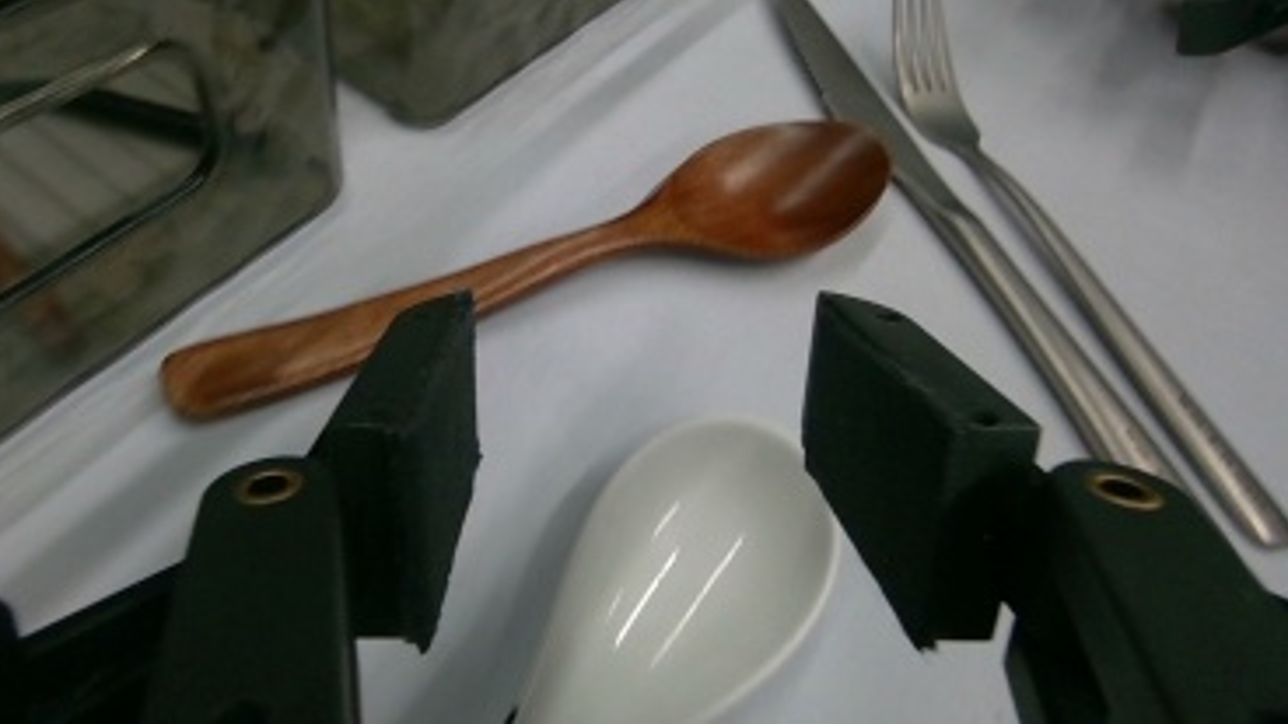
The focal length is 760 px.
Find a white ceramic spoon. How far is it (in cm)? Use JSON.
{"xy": [698, 575], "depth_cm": 14.0}
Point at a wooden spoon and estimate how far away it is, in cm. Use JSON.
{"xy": [775, 190], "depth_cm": 19.8}
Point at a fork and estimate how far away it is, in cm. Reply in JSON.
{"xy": [936, 106], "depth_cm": 25.0}
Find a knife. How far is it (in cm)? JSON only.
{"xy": [1111, 428], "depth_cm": 18.2}
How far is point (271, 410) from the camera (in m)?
0.15
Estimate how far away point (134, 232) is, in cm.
13.7
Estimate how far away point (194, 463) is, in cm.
14.5
